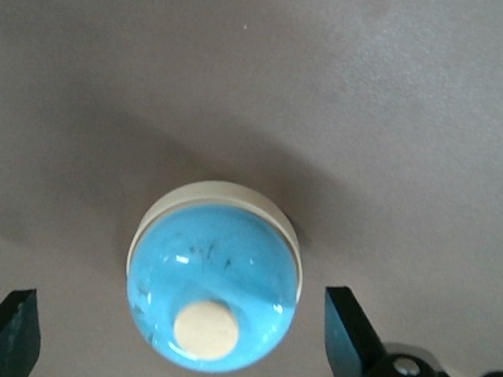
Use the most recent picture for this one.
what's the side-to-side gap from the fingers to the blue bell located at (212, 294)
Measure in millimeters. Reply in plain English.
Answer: About 10 millimetres right, I think.
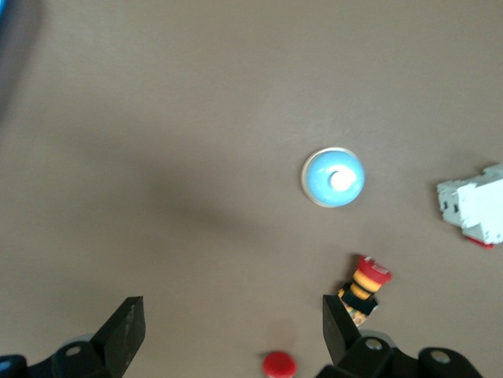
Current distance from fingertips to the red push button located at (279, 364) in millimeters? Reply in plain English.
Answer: Estimated at 228 millimetres.
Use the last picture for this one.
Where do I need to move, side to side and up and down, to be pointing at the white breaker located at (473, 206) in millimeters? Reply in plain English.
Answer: Translate 231 millimetres right and 27 millimetres up.
